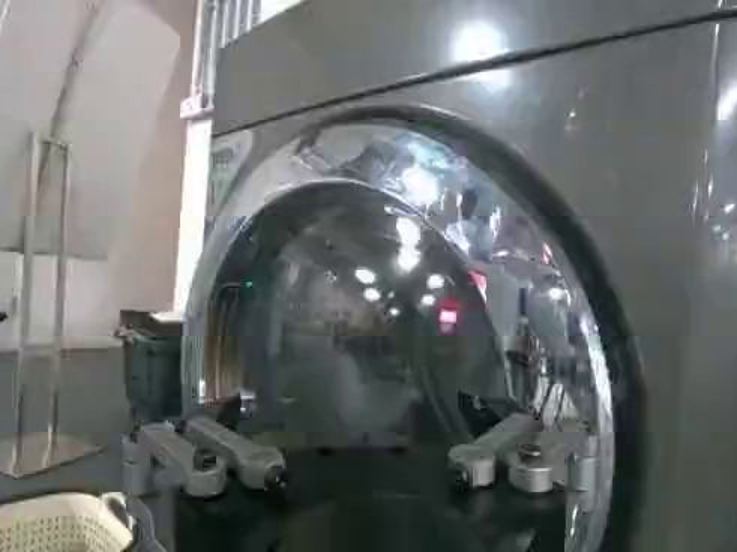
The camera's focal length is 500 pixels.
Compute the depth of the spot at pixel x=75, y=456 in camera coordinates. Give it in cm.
Maybe 150.5 cm.

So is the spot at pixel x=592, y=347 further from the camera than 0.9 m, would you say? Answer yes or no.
No.

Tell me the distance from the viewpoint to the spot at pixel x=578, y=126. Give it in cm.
41.2 cm or so.

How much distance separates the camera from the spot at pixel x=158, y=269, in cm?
It's about 353.9 cm away.

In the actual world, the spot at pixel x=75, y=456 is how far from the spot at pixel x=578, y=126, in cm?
Roughly 170.5 cm in a straight line.

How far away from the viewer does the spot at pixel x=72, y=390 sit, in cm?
Approximately 225.5 cm.

